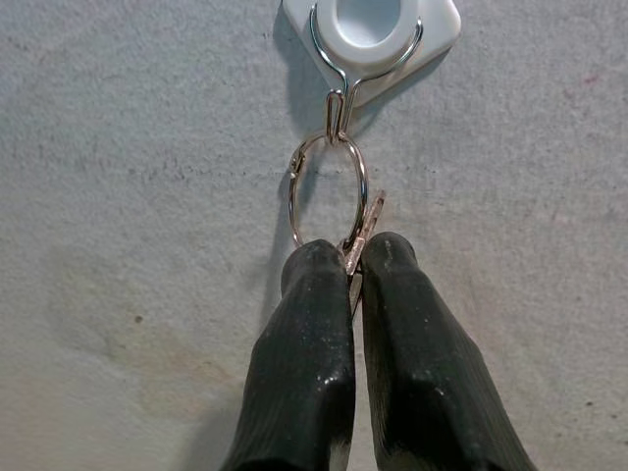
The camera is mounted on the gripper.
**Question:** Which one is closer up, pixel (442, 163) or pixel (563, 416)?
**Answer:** pixel (442, 163)

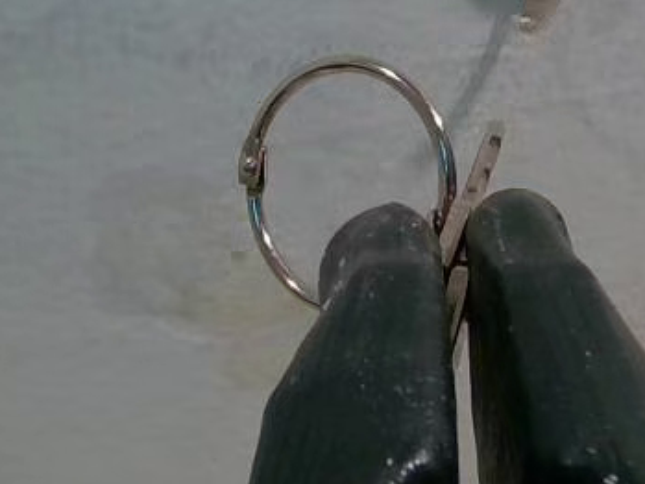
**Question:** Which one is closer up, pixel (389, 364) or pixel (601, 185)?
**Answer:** pixel (389, 364)

